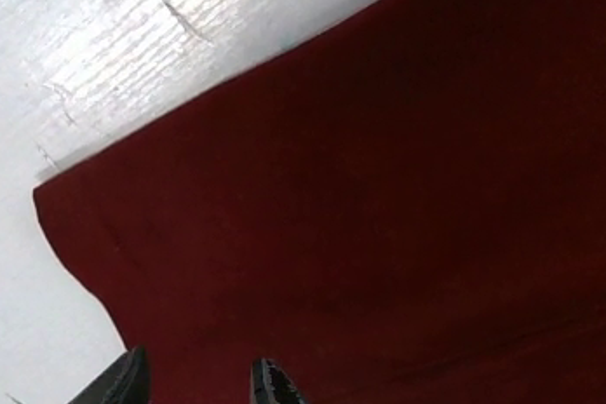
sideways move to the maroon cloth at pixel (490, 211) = Right 3.5 inches.
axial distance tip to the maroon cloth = 3.0 inches.
